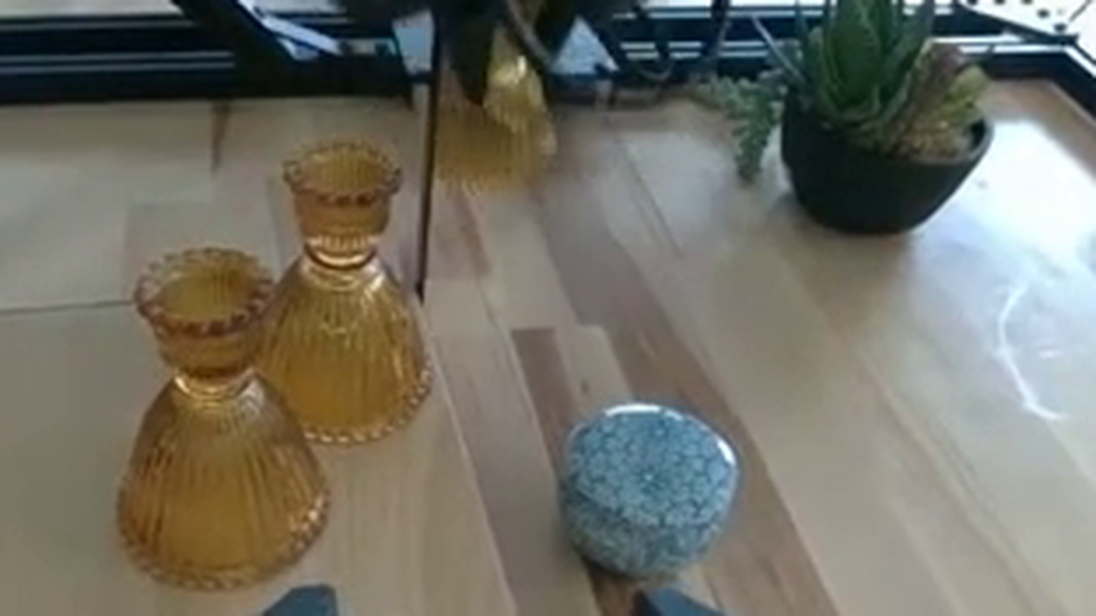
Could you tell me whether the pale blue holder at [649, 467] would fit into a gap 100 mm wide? Yes
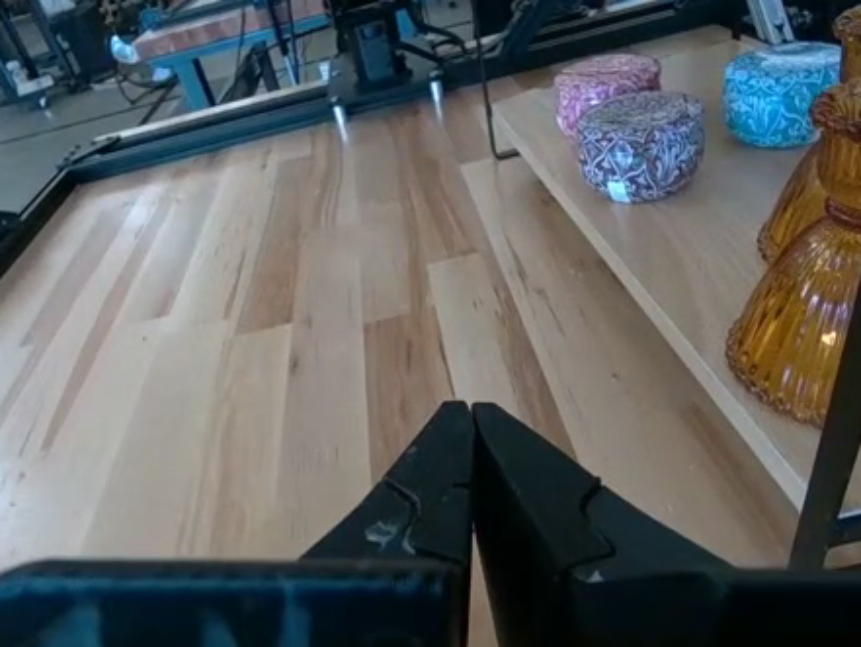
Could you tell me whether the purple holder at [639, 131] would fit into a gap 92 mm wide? Yes
